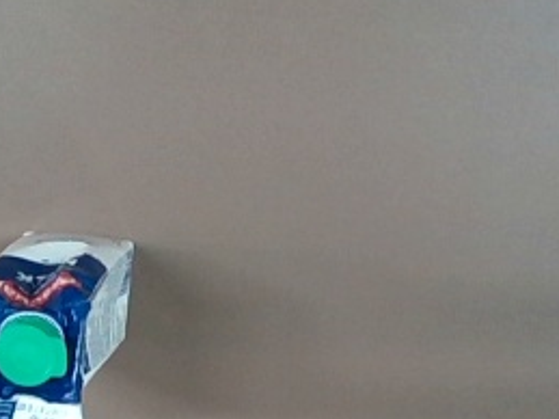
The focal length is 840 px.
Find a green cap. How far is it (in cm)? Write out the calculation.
Pixel: (29, 350)
Opposite edges: (30, 314), (30, 385)
Size in pixels = 385 - 314 = 71 px
Real size ≈ 3.3 cm
Distance from the camera = focal length · real size / size in pixels = 840 · 3.3 / 71 = 39.0 cm
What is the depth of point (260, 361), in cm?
58.6
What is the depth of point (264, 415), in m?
0.59
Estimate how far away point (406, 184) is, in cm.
57.0
